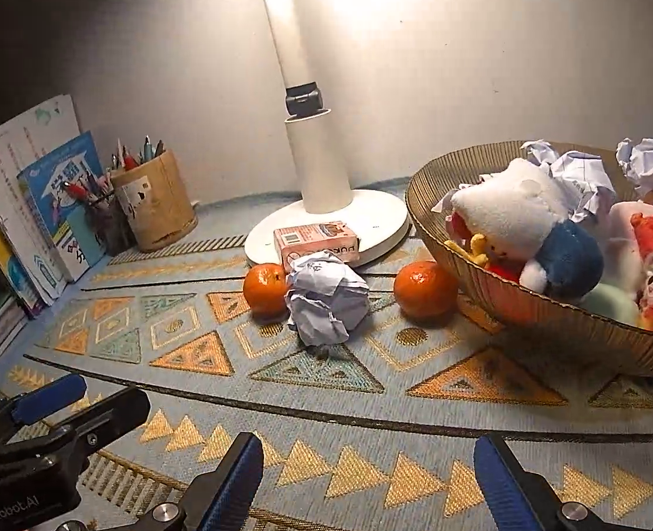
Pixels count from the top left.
3D distance between the spot at pixel <364, 60> and the spot at pixel <368, 448>: 36.0 centimeters
the spot at pixel <368, 448> camera depth: 15.6 centimeters
deeper of the spot at pixel <286, 175> and the spot at pixel <312, 349>: The spot at pixel <286, 175>
depth at the spot at pixel <285, 380>: 20.8 centimeters
the spot at pixel <585, 421> z-depth: 13.2 centimeters
3D distance between the spot at pixel <585, 421> and the spot at pixel <285, 380>: 17.0 centimeters
sensor-to-spot at pixel <364, 60> distance: 34.2 centimeters
